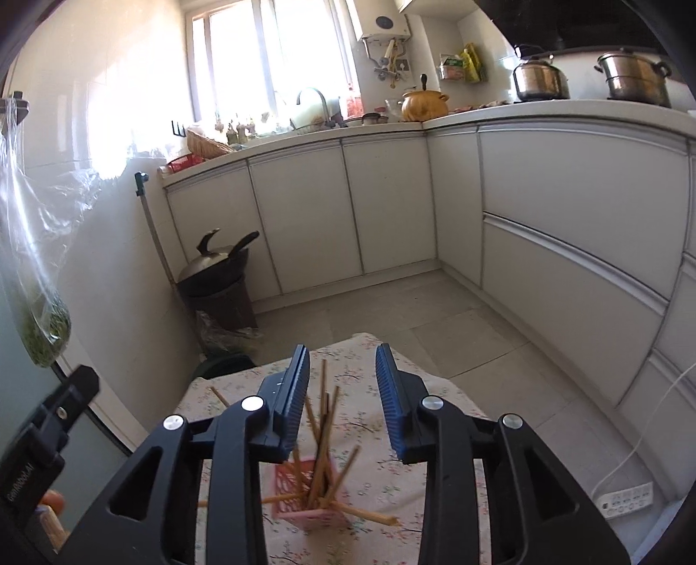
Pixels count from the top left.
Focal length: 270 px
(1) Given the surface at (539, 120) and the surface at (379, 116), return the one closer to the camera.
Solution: The surface at (539, 120).
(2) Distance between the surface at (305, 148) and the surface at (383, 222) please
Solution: 48.6 cm.
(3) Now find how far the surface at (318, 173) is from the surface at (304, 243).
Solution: 31.6 cm.
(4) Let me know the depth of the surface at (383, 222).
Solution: 120.4 cm.
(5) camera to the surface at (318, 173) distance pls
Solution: 105.3 cm.
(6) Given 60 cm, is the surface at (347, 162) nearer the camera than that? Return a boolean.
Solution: False
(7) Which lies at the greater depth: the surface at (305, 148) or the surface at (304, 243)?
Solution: The surface at (304, 243).
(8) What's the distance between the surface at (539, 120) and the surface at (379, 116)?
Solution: 84.1 cm.
